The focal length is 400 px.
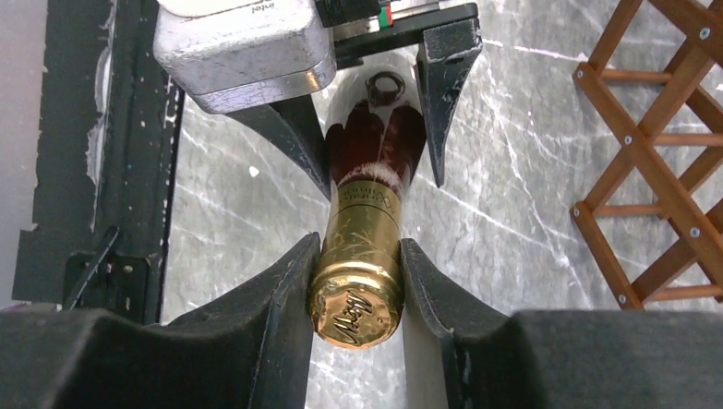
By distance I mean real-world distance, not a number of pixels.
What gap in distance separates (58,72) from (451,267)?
16.89 inches

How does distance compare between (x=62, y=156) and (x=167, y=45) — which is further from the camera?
(x=62, y=156)

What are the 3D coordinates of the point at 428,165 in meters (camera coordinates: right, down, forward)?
(0.073, -0.042, 0.430)

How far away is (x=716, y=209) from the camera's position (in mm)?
300

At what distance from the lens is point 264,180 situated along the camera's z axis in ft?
1.335

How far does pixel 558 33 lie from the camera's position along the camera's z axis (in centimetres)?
43.6

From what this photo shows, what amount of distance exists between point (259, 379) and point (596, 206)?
44.8 cm

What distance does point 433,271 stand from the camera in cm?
10.8

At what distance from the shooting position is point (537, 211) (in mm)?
453

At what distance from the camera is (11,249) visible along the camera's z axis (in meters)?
0.378

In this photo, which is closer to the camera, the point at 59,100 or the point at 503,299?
the point at 59,100

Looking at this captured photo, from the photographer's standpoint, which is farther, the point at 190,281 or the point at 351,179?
the point at 190,281

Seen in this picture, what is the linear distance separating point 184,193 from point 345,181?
278 millimetres

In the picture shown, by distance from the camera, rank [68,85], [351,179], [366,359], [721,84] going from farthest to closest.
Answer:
[721,84] → [366,359] → [68,85] → [351,179]

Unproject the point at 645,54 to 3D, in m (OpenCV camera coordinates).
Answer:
(0.336, -0.176, 0.453)

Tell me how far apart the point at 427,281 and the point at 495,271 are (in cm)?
38.3

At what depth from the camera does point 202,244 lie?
0.404m

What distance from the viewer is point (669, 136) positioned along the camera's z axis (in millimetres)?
367

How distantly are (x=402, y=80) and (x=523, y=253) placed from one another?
0.295 metres

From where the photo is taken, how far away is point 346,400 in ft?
1.448

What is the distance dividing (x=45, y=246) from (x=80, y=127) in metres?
0.115

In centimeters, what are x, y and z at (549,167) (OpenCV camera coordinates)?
(21.6, -4.2, 45.0)

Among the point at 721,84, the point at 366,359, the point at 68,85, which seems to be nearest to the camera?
the point at 68,85
